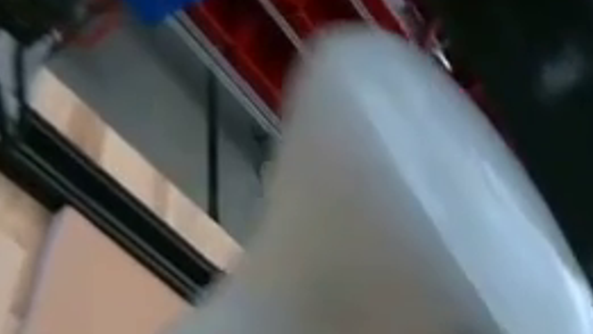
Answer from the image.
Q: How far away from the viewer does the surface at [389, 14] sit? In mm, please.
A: 3341 millimeters
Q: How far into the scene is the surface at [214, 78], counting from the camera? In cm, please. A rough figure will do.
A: 352 centimeters
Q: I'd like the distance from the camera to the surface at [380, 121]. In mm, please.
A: 127 millimeters
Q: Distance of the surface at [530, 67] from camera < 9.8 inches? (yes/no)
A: yes
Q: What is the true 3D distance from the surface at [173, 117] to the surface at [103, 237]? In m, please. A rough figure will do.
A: 2.33 meters
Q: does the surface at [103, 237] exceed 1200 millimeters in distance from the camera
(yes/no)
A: no
